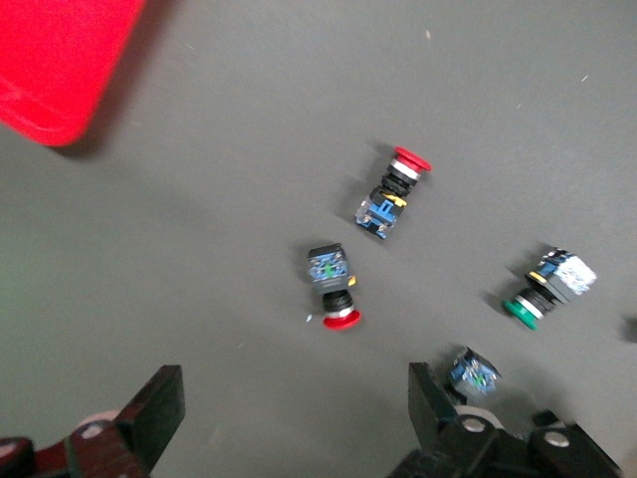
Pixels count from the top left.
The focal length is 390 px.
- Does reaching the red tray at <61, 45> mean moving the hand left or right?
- Left
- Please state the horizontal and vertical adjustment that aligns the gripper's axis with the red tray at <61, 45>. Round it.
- Left by 9 inches and up by 9 inches
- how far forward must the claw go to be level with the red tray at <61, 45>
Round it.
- 8 inches
